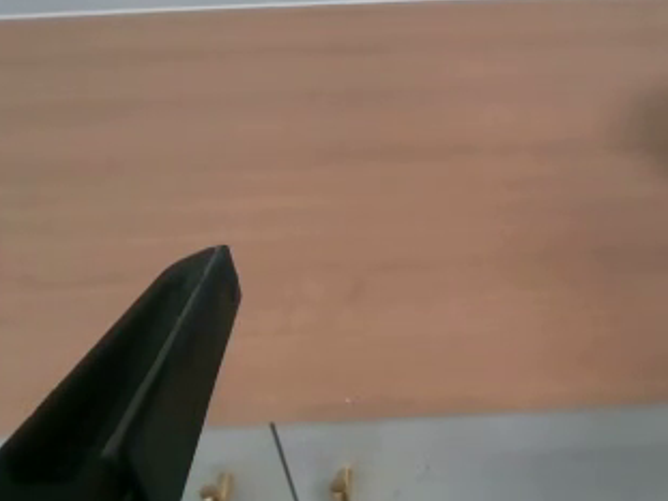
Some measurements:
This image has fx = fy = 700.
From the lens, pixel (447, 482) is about 18.3 inches away.
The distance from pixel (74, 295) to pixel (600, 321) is 13.5 inches.
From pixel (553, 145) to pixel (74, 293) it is 15.2 inches.
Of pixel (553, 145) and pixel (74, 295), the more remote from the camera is pixel (553, 145).
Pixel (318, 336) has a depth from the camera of 17.1 inches.
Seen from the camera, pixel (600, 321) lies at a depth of 16.5 inches.
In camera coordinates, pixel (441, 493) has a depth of 18.7 inches.
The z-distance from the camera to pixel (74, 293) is 19.4 inches.
